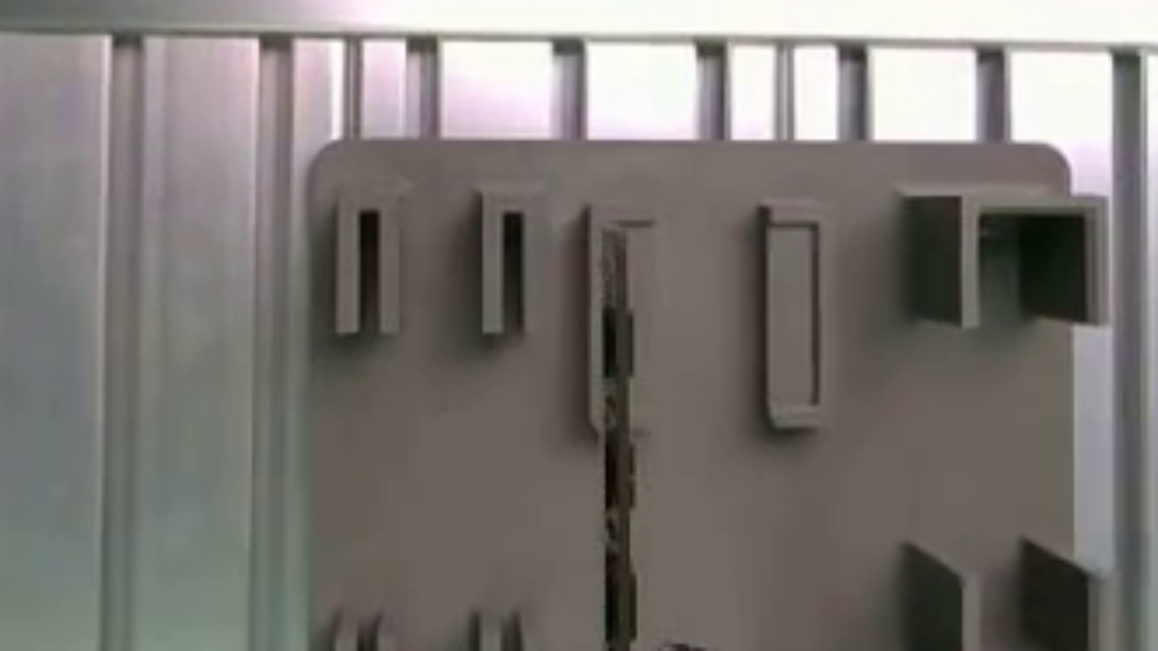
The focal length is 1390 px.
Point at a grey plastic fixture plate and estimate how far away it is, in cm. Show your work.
Pixel: (855, 313)
Endpoints: (313, 504), (1072, 504)
Size in pixels = 1072 - 313 = 759 px
True size ≈ 20.6 cm
Depth = focal length · true size / size in pixels = 1390 · 20.6 / 759 = 37.7 cm
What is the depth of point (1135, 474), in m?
0.387
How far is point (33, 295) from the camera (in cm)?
36.7
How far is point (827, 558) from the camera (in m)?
0.373
